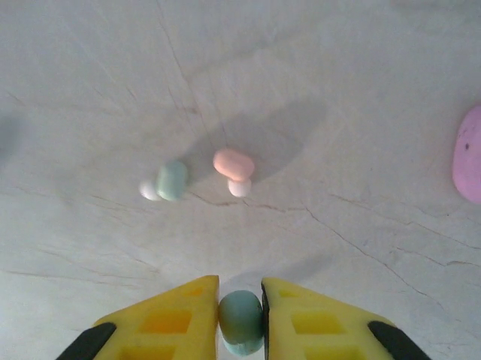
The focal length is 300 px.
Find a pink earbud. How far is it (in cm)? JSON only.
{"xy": [234, 166], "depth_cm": 15.1}
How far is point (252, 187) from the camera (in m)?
0.166
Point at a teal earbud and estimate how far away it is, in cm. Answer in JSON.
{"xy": [240, 322], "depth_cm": 8.3}
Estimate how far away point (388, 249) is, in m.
0.171
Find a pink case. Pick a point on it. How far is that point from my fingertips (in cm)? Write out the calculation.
Where the fingertips would meet: at (241, 292), depth ≈ 9.3 cm
Pink case: at (467, 154), depth ≈ 14.9 cm
Forward = object depth - fingertip depth = 14.9 - 9.3 = 5.6 cm
Right of the fingertips ≈ 11.6 cm
Down from the fingertips ≈ -4.9 cm
Total distance = sqrt(forward^2 + right^2 + down^2) = sqrt(5.6^2 + 11.6^2 + (-4.9)^2) = 13.8 cm
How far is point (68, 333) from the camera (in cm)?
17.8
